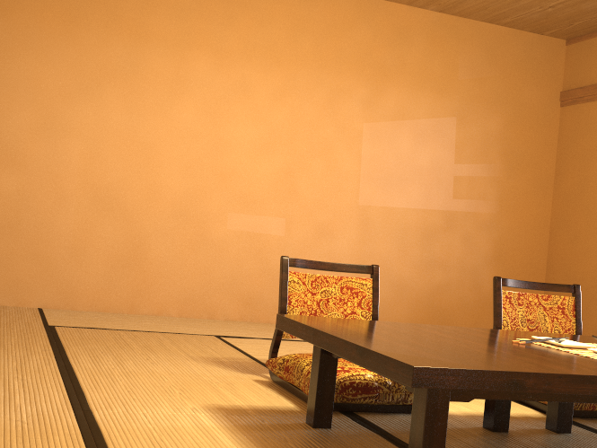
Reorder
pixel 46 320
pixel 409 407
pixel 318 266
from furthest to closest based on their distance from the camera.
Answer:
pixel 46 320 → pixel 318 266 → pixel 409 407

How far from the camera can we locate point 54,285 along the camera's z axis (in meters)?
5.23

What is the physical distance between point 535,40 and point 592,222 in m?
1.57

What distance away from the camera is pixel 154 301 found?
17.9 ft

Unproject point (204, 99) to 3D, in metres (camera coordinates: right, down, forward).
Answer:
(-0.66, -0.88, 5.55)

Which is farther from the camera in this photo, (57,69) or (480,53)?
(480,53)

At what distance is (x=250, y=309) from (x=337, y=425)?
2.96 meters

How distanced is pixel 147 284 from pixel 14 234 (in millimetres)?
930

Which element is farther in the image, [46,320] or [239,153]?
[239,153]

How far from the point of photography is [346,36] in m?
5.93

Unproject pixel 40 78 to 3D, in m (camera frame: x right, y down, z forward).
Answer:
(-1.69, -0.95, 5.17)

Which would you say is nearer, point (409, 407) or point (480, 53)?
point (409, 407)

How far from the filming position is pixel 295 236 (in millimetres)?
5815

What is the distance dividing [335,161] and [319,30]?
0.97 m

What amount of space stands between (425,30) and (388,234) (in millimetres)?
1616

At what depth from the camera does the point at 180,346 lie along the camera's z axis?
421 centimetres

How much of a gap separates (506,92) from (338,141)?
1.54 metres

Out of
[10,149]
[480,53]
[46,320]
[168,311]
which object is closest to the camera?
[46,320]

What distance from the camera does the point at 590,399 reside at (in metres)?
2.24

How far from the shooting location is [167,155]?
215 inches

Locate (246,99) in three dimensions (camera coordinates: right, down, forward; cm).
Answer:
(-37, -89, 566)

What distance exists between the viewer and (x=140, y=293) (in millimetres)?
5425

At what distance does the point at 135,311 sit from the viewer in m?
5.42
